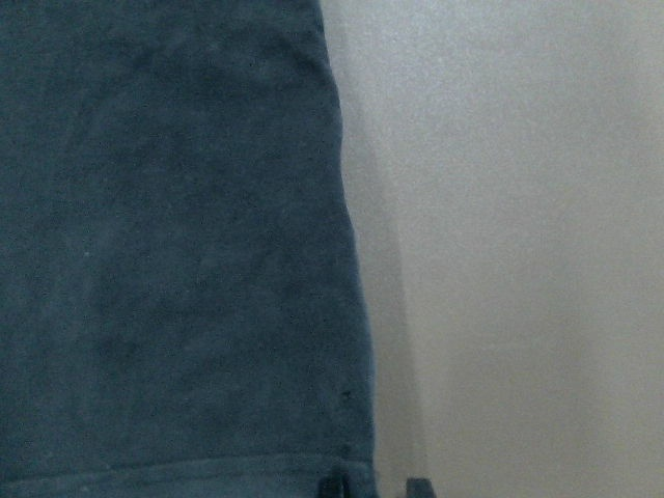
the point at [504, 16] distance from lens	18.8 cm
the point at [337, 205] distance from lens	17.1 cm
the point at [168, 291] z-depth	17.2 cm
the point at [234, 422] depth value	16.1 cm
depth at the point at [563, 238]	17.2 cm
the point at [203, 376] depth from viewpoint	16.5 cm
